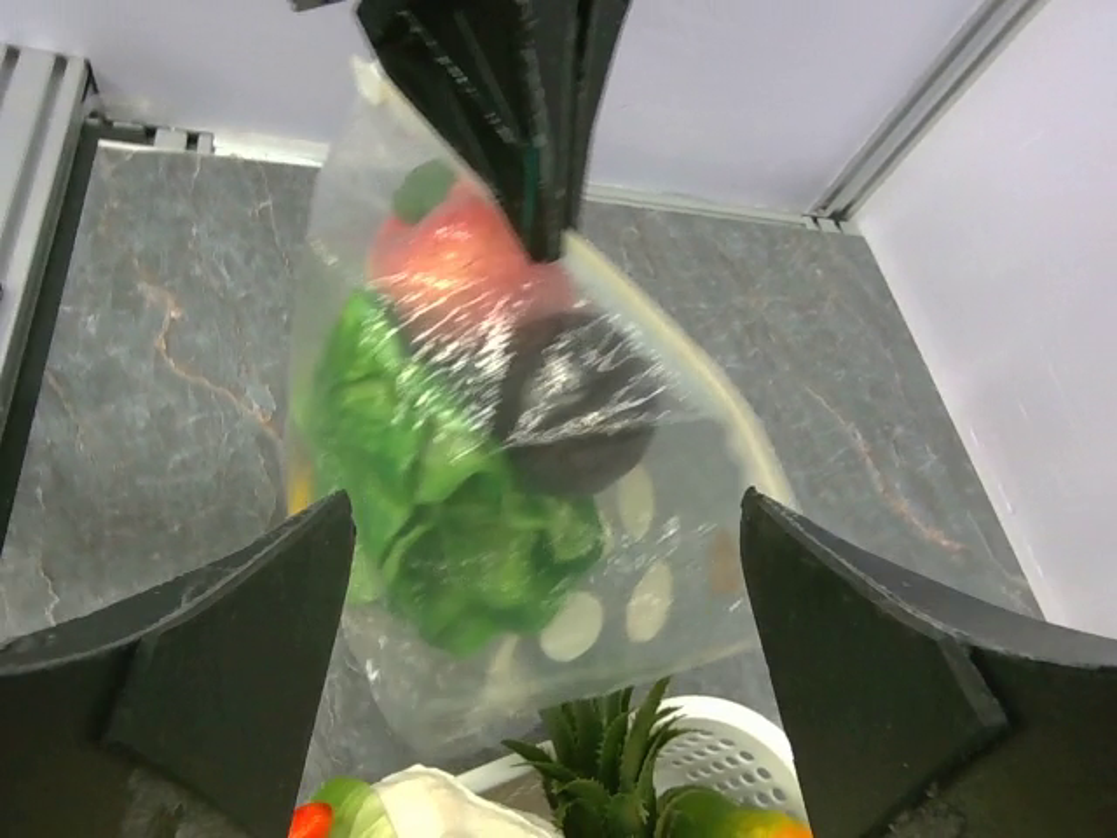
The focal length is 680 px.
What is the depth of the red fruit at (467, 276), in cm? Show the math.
Physical span ≈ 4.6 cm
Edge pixels: (412, 332), (512, 232)
Span in the image = sqrt((512 - 412)^2 + (332 - 232)^2) = 141 px
Distance from the camera = focal length * physical span / span in the image = 680 * 4.6 / 141 = 22.2 cm
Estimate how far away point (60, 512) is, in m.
0.36
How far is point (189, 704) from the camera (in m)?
0.08
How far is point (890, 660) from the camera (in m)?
0.08
